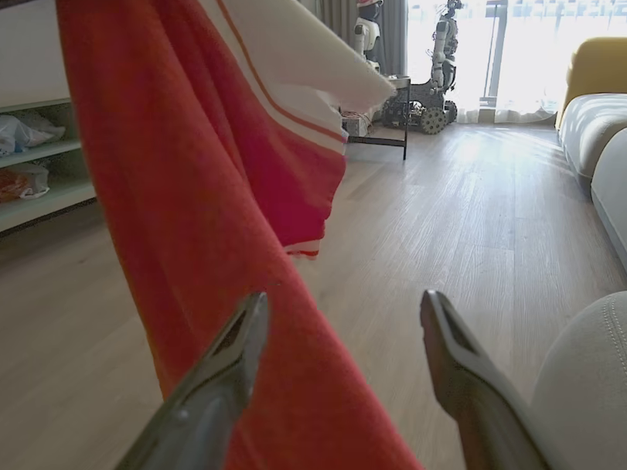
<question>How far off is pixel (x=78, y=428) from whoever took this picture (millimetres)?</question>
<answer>733 mm</answer>
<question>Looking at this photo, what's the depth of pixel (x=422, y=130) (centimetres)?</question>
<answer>325.8 cm</answer>
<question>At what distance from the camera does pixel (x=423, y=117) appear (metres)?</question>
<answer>3.194 m</answer>
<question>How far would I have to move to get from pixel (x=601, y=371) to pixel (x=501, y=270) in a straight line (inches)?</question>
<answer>32.5 in</answer>
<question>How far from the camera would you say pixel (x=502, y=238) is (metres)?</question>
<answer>1.331 m</answer>
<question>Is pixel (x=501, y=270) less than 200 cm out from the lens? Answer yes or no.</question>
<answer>Yes</answer>
